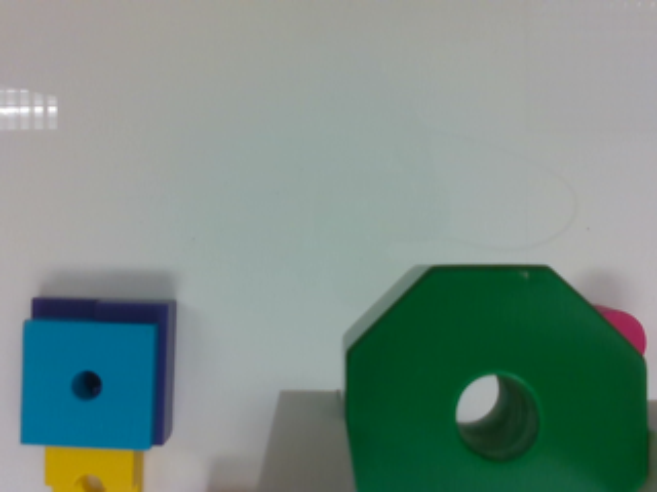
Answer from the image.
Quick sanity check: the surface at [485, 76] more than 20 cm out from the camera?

Yes

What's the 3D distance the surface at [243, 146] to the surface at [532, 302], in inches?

10.9 in

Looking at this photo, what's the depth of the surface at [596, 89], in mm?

363 mm

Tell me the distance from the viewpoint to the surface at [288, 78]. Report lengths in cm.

36.3 cm

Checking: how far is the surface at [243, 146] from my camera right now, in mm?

364 mm

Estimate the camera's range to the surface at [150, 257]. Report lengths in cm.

36.6 cm

